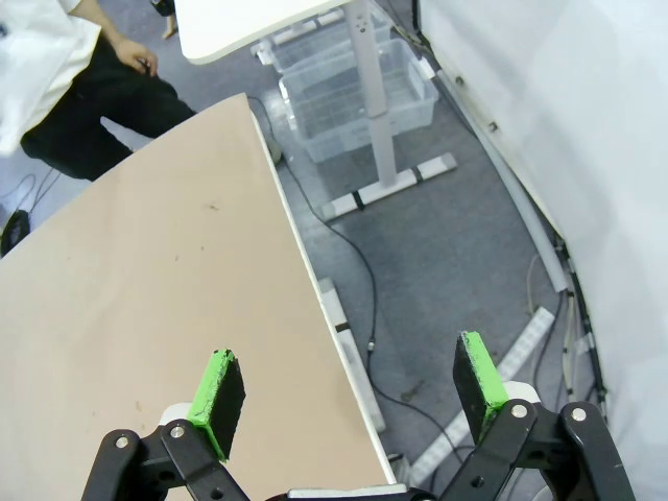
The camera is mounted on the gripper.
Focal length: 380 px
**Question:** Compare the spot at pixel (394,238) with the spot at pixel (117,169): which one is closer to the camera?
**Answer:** The spot at pixel (117,169).

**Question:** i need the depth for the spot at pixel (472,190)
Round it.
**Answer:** 126 centimeters.

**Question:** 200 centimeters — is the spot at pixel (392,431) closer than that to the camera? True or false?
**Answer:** True.

